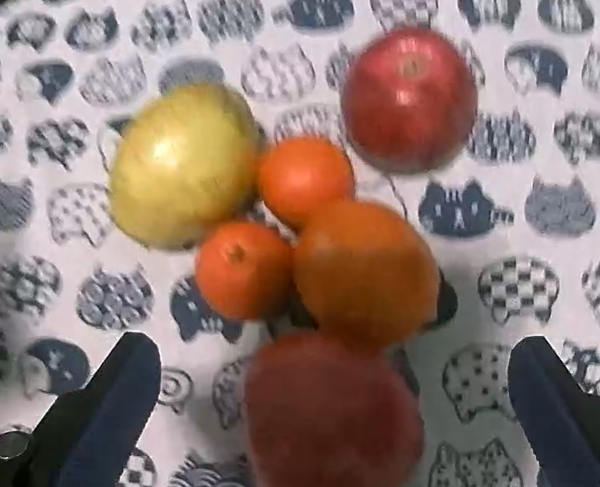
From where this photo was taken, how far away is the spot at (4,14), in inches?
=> 12.5 inches
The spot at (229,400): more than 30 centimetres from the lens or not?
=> no
